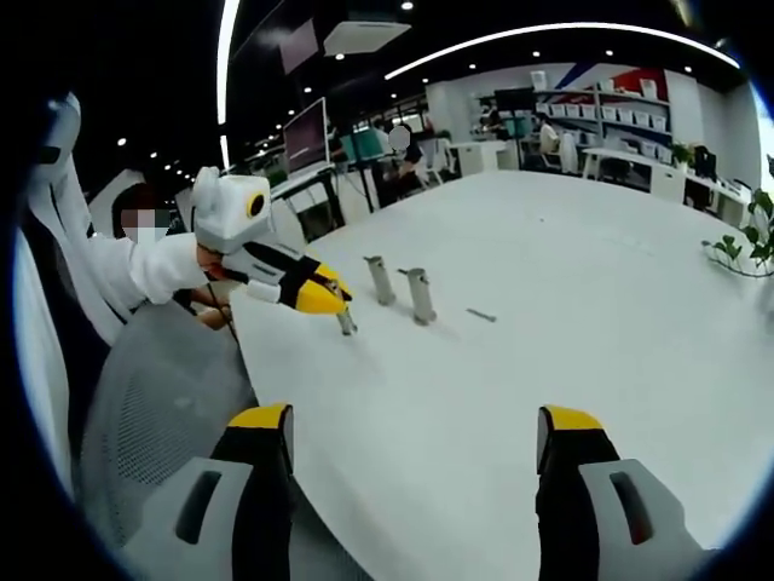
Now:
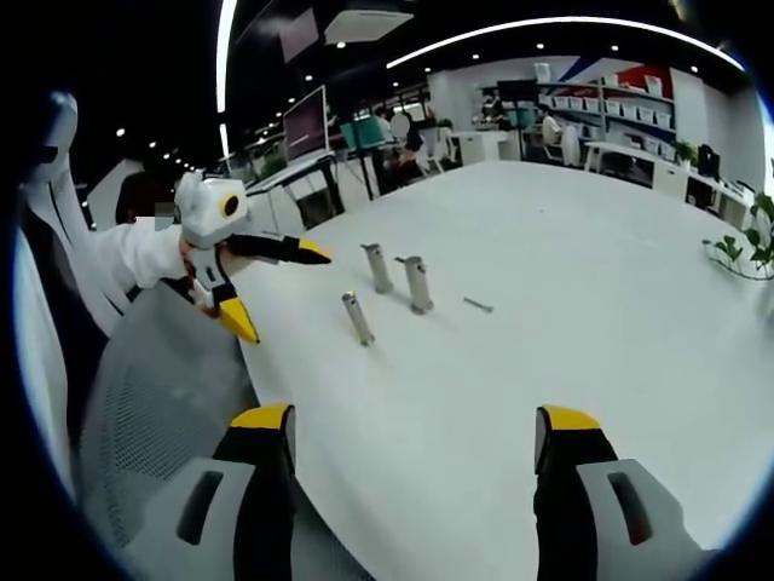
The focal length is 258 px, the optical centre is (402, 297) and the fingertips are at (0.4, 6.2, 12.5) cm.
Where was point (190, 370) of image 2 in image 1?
[193, 381]
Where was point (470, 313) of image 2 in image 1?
[472, 323]
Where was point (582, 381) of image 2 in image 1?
[582, 386]
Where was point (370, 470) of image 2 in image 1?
[375, 477]
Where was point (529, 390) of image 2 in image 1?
[527, 394]
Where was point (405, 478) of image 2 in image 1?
[410, 485]
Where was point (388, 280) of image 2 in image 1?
[391, 291]
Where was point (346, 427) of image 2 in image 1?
[350, 435]
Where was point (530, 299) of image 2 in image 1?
[531, 307]
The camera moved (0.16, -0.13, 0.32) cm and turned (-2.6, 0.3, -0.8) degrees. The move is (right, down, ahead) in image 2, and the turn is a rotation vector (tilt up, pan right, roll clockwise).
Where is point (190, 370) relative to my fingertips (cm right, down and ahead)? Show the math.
Match in image 1: (193, 381)
Lens distortion: too large to triangulate
Depth ≈ 21.0 cm
Right of the camera ≈ -24.1 cm
Down from the camera ≈ 8.4 cm
Offset = (right, down, depth) − fingertips = (-24.1, 8.4, 21.0) − (0.4, 6.2, 12.5) = (-24.5, 2.2, 8.5) cm
Between the fingers? no
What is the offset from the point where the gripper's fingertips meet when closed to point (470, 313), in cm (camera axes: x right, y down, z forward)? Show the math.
Match in image 1: (472, 323)
Lens distortion: small
With the camera's turn undone = (472, 323) rotated by (2.6, -0.3, 0.8) degrees = (470, 312)
Shift in y = 312 − 313 = -1 px, too small to triangulate
Depth ≈ 28.1 cm
Right of the camera = (x − centre x) × depth / focal length = (470 − 402) × 28.1 / 258 = 7.4 cm
Down from the camera = (y − centre y) × depth / focal length = (313 − 297) × 28.1 / 258 = 1.7 cm
Offset = (right, down, depth) − fingertips = (7.4, 1.7, 28.1) − (0.4, 6.2, 12.5) = (7.0, -4.5, 15.6) cm
Between the fingers? no
